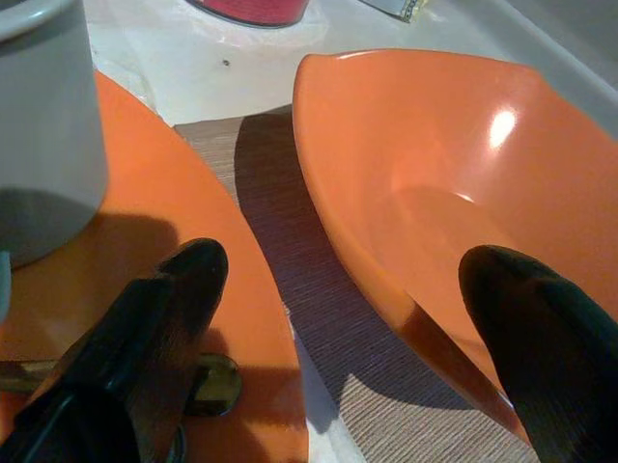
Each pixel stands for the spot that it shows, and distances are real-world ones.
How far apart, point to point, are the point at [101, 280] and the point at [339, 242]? ~8.0 cm
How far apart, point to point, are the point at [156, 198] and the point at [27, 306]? ~5.5 cm
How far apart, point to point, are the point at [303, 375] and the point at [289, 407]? ~2.1 cm
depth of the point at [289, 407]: ~11.8 cm
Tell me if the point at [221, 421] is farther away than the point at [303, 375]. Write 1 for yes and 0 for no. 0
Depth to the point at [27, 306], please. ~11.7 cm
